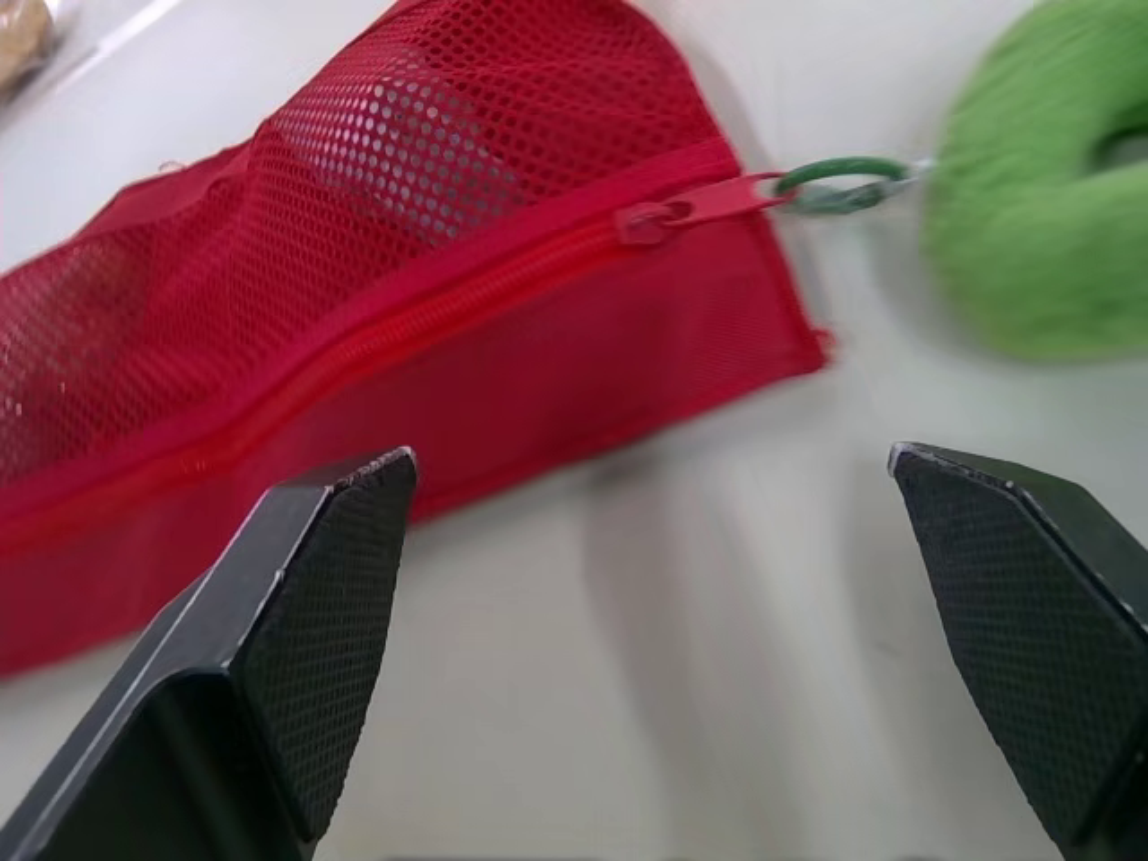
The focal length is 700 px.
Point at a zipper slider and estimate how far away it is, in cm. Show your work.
Pixel: (648, 223)
Opposite edges: (619, 232), (758, 192)
Span in the image = sqrt((758 - 619)^2 + (232 - 192)^2) = 145 px
Real span ≈ 2.5 cm
Depth = focal length * real span / span in the image = 700 * 2.5 / 145 = 12.1 cm
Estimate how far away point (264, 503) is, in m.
0.073
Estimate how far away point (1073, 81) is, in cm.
10.1
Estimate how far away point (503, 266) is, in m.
0.128
